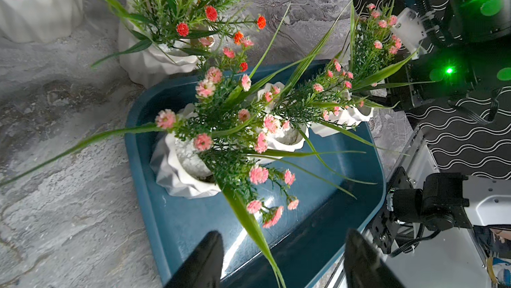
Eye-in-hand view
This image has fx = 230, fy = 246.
In the wrist camera image, what side-to-side and up-down translation aligns the tool tip with the potted gypsophila at (173,17)? left: 88 millimeters, then up: 73 millimeters
